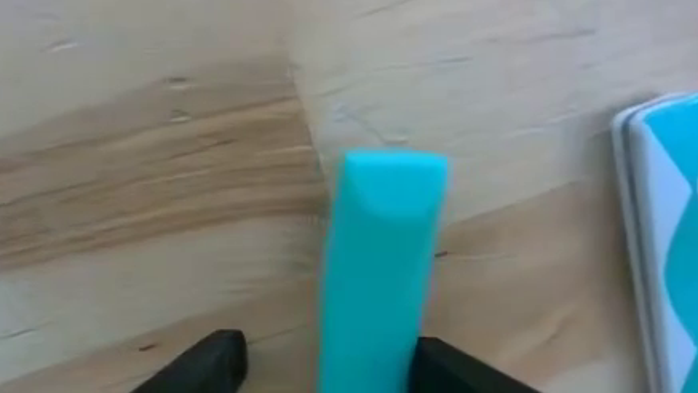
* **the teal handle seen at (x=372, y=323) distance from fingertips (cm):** 1.5
